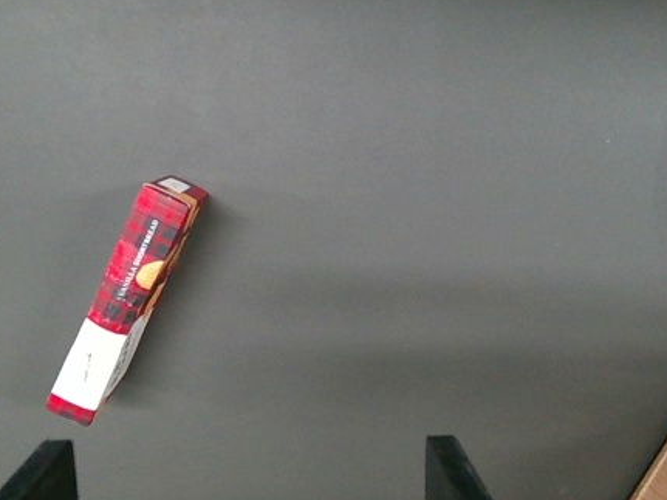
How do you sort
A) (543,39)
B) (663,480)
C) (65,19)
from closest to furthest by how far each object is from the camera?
(65,19), (543,39), (663,480)

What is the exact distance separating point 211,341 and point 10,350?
0.638 ft

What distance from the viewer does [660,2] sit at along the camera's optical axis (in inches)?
21.78

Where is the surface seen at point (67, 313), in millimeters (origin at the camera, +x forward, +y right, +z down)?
(556, -255, 61)

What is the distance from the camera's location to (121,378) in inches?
22.98

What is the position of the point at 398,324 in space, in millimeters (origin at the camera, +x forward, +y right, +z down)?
(585, 61, 72)

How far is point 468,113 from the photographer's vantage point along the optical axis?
55.4 cm

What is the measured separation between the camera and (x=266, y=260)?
56.4cm

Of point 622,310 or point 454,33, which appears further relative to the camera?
point 622,310

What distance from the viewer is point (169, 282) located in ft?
1.891

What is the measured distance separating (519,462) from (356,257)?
0.900 ft

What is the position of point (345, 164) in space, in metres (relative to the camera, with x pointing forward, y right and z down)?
(0.553, 0.010, -0.078)

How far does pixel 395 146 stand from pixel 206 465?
364 mm

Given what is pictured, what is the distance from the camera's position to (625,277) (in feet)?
1.955

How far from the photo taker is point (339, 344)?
0.584 m

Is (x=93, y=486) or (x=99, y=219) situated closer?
(x=99, y=219)

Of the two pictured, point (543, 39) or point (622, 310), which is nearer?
point (543, 39)

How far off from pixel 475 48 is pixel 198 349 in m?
0.378

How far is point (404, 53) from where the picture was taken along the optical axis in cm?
54.0

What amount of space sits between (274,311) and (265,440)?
0.438ft

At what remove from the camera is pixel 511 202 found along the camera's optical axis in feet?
1.878

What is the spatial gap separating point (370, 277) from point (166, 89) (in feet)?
0.838

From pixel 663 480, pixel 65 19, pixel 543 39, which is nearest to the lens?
pixel 65 19
